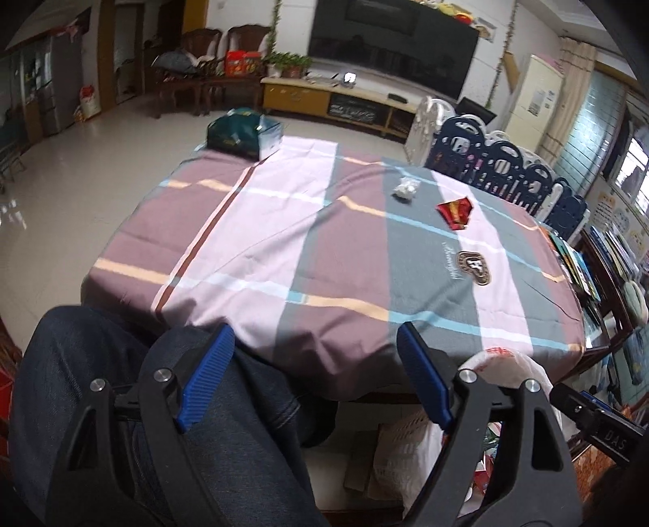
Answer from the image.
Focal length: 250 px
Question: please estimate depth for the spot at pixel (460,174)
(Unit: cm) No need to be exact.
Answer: ~145 centimeters

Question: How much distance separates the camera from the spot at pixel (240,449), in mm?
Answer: ~138 millimeters

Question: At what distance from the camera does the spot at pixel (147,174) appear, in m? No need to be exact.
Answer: ~1.30 meters

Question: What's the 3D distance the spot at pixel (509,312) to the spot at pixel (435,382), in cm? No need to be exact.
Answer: ~38 centimeters

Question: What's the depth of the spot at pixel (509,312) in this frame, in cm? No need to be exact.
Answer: ~32 centimeters

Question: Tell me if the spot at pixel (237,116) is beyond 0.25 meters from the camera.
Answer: yep

